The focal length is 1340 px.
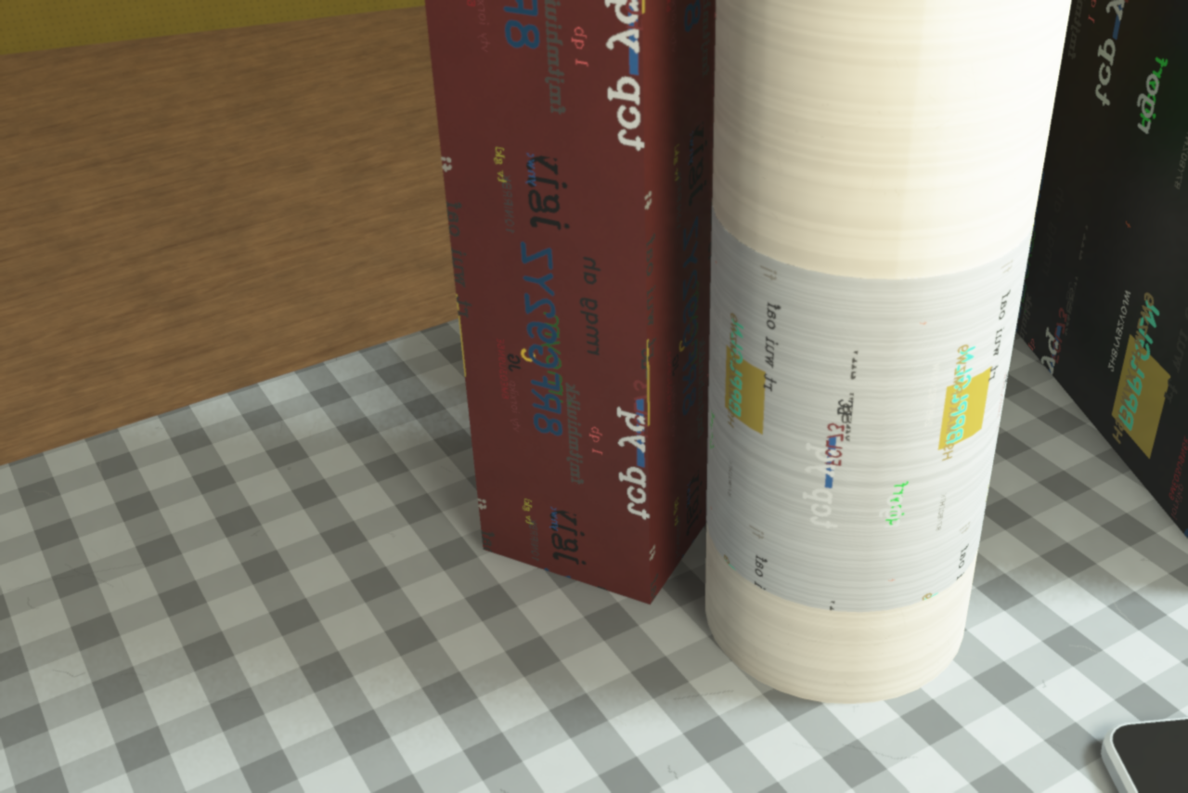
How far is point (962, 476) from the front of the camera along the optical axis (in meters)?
0.39

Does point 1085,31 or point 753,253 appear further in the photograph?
point 1085,31

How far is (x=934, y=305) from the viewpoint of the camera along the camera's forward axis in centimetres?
34.4

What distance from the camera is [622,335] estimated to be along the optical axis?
0.41 meters

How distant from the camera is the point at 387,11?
9.867ft

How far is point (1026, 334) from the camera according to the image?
1.946 feet

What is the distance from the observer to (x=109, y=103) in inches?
102.88

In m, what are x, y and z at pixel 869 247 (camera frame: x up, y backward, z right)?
(0.037, -0.334, 0.069)

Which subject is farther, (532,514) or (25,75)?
(25,75)

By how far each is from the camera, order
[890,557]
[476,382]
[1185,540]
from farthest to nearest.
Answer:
[1185,540] > [476,382] > [890,557]

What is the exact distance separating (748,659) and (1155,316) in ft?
0.65

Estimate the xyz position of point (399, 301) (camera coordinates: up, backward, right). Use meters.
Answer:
(0.138, -1.948, -0.282)

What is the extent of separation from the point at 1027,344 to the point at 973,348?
9.89 inches

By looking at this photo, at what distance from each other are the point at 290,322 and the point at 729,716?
61.89 inches

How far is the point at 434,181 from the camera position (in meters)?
2.27

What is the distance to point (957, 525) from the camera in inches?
15.62

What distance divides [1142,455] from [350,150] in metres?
2.04

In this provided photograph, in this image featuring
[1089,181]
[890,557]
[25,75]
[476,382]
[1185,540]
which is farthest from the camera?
[25,75]

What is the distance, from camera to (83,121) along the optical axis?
2545 mm

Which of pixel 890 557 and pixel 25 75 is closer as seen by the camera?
pixel 890 557

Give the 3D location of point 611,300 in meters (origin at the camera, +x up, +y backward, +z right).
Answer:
(0.029, -0.402, 0.005)

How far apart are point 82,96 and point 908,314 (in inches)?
102.94

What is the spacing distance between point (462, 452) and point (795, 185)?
9.67 inches
